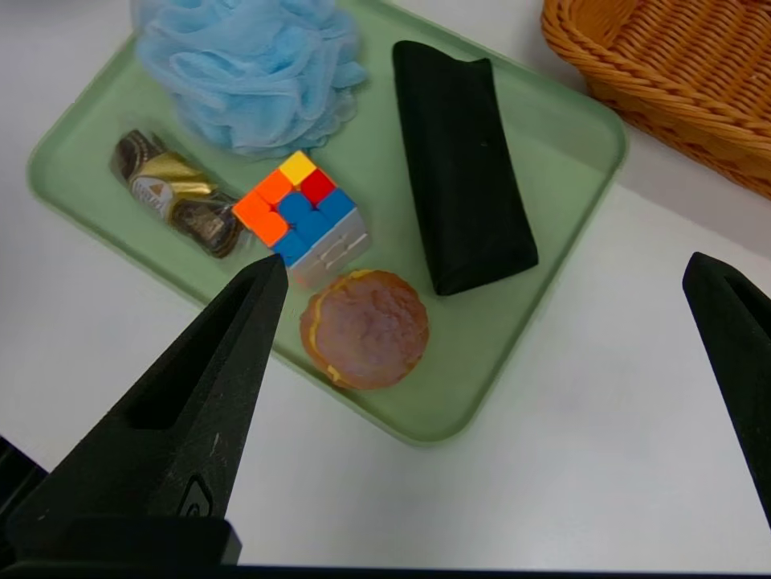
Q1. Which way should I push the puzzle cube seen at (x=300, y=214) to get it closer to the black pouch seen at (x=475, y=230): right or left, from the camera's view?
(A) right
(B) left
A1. A

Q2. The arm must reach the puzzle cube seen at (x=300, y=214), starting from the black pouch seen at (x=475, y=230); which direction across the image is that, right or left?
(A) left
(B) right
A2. A

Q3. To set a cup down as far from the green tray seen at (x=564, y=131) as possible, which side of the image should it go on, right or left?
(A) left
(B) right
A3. A

